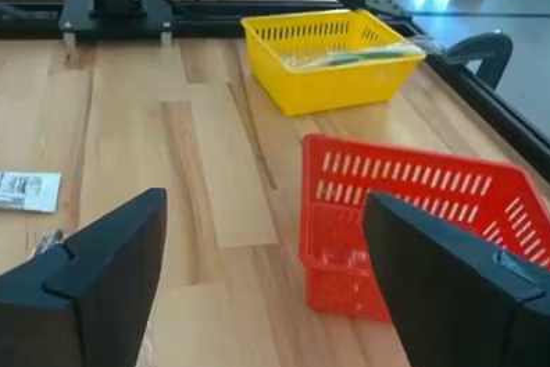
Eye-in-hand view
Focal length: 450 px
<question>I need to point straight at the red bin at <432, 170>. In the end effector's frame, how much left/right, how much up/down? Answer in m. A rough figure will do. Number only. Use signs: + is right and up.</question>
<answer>[0.13, -0.08]</answer>
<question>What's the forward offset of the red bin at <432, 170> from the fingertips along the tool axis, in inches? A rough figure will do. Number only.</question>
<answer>7</answer>
